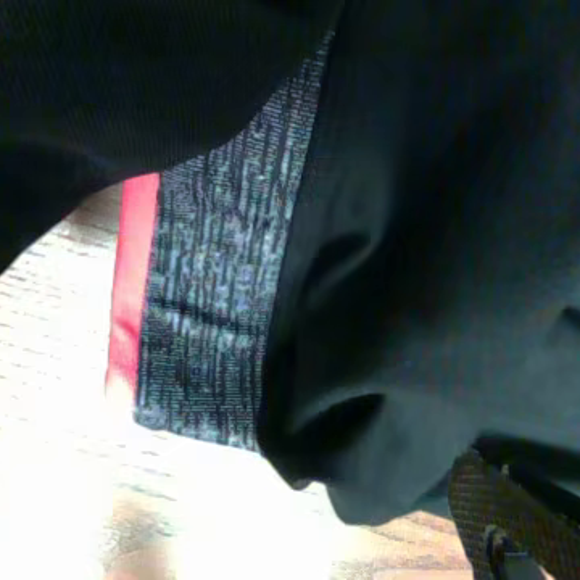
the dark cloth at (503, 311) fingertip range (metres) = 0.095
